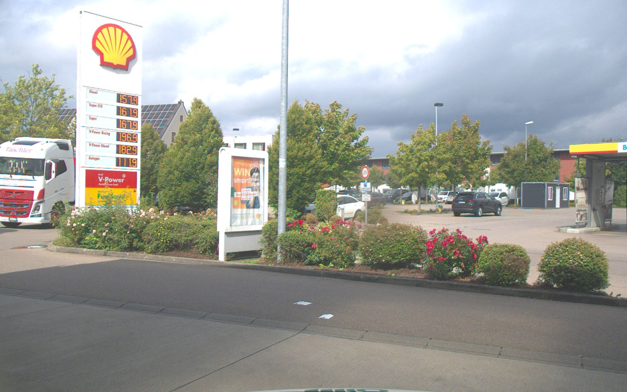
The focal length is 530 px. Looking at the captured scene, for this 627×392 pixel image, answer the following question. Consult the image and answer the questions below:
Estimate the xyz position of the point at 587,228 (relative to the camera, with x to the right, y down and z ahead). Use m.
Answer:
(12.05, 1.52, 23.61)

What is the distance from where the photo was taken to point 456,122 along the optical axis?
42.3m

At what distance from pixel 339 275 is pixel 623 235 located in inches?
654

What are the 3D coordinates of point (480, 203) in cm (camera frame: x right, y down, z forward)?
(1088, 69, 3543)

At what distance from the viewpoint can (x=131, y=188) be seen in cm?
1778

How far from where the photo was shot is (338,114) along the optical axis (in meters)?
33.3

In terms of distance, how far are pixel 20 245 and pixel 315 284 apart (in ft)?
41.0

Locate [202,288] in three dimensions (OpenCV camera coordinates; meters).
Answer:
(-1.98, 1.57, 9.01)

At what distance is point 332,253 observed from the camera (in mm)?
11106

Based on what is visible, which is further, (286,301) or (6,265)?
(6,265)

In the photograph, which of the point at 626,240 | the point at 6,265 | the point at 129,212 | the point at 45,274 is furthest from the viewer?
the point at 626,240

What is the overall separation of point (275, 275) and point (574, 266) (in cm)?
539

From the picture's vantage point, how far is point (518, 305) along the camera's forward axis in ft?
25.2

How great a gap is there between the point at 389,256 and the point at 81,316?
217 inches

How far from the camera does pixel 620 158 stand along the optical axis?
24.6 meters

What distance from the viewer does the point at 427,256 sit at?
961cm

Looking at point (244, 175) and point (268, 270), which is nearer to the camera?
point (268, 270)

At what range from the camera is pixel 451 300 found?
26.2ft

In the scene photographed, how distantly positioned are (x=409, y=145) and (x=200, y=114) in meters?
15.2

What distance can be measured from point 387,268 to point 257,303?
3.52 meters

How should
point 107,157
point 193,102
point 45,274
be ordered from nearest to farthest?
point 45,274
point 107,157
point 193,102

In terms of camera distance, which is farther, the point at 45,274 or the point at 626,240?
the point at 626,240

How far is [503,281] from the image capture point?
8.75 m
